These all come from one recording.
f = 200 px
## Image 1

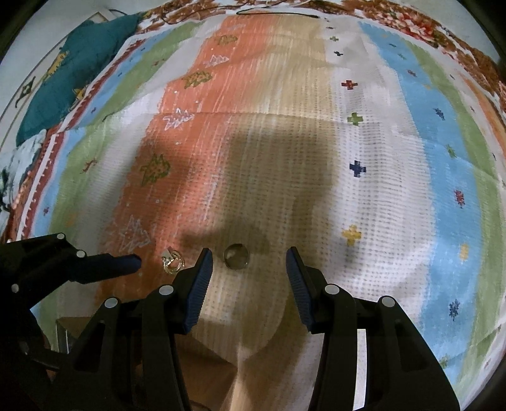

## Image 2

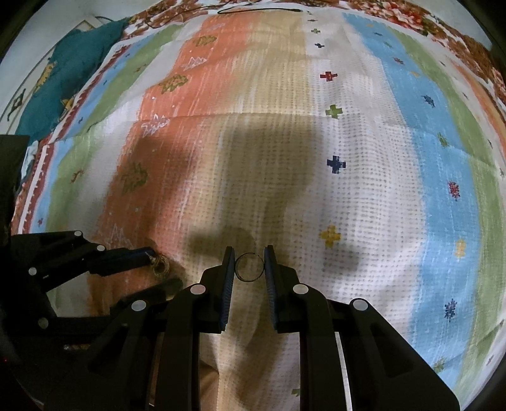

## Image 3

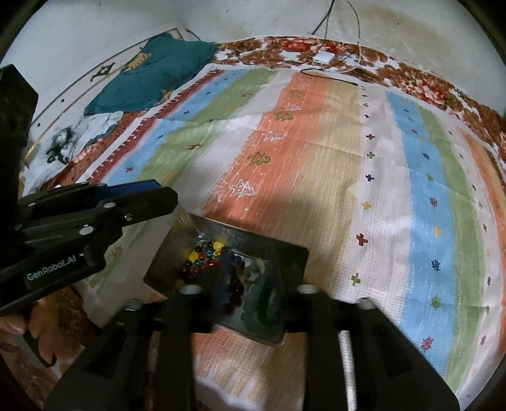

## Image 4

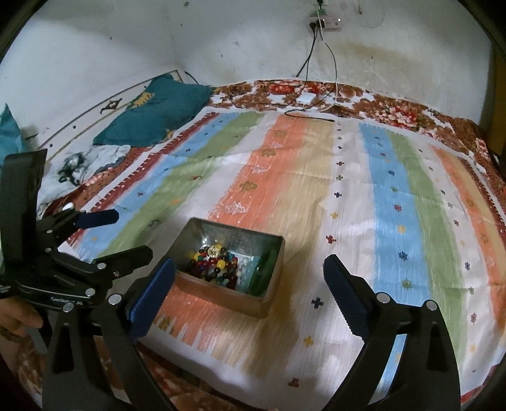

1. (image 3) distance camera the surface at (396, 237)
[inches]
8.5
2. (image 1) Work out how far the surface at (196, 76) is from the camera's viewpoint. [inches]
8.2
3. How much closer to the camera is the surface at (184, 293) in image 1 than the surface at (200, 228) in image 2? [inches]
2.7
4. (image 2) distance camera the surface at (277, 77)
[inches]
7.1
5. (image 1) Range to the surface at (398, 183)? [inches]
5.3
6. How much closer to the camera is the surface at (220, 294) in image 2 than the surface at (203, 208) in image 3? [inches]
8.0
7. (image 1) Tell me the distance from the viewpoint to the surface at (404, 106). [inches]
6.1
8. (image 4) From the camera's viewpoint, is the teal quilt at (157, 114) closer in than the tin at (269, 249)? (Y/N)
N
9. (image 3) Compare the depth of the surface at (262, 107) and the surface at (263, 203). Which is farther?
surface at (262, 107)
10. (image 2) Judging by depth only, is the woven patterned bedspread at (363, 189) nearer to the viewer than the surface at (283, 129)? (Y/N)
Y
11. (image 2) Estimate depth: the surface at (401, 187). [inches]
4.9
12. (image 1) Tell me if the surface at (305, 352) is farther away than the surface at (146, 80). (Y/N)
N
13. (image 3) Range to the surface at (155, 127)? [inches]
17.4
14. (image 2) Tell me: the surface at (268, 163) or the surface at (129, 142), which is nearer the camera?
surface at (268, 163)
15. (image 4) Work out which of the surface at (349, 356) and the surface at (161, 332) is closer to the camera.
surface at (349, 356)
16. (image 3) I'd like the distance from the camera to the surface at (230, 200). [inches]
11.1
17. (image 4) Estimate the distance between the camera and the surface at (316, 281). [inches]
9.8
